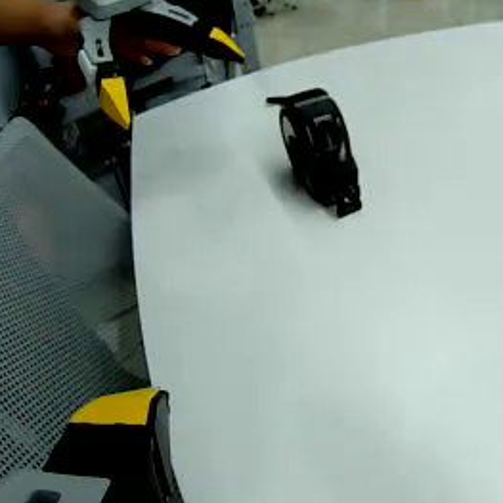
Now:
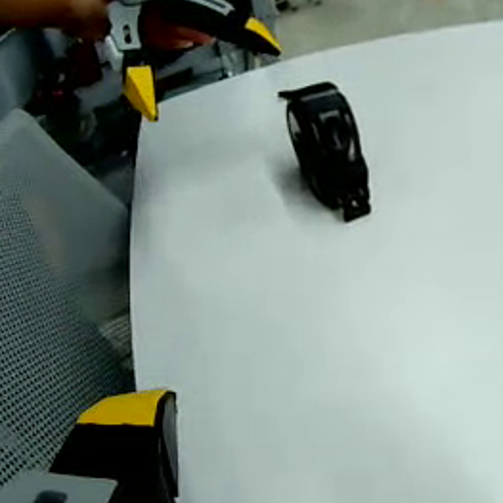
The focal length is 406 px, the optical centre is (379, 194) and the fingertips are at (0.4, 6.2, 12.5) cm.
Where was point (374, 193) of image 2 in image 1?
[364, 193]
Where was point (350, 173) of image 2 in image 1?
[341, 172]
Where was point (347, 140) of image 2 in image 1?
[338, 142]
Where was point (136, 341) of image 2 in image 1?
[144, 339]
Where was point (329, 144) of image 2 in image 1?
[323, 146]
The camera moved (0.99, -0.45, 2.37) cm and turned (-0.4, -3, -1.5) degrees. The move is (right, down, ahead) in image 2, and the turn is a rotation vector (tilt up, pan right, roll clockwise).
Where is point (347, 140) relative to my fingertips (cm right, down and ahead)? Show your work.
Match in image 1: (338, 142)
Lens distortion: small
Corrected for the turn = (338, 142) rotated by (0.4, 3, 1.5) degrees = (361, 139)
Shift in x = 361 - 347 = 14 px
Pixels from centre = 361 - 379 = -18 px
Depth = (focal length × move right - pixels from centre × move ahead) / shift = (406 × 0.99 - (-18) × 2.37) / 14 = (401.94 - (-42.66)) / 14 = 444.6 / 14 = 31.8 cm
Right of the camera = (x - centre x) × depth / focal length = (347 - 379) × 31.8 / 406 = -2.5 cm
Down from the camera = (y - centre y) × depth / focal length = (140 - 194) × 31.8 / 406 = -4.2 cm
Offset = (right, down, depth) - fingertips = (-2.5, -4.2, 31.8) - (0.4, 6.2, 12.5) = (-2.9, -10.4, 19.3) cm
Between the fingers? no
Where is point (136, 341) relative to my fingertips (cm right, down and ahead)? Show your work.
Match in image 1: (144, 339)
Lens distortion: too large to triangulate
Depth ≈ 22.5 cm
Right of the camera ≈ -16.3 cm
Down from the camera ≈ 9.9 cm
Offset = (right, down, depth) - fingertips = (-16.3, 9.9, 22.5) - (0.4, 6.2, 12.5) = (-16.7, 3.7, 10.0) cm
Between the fingers? no
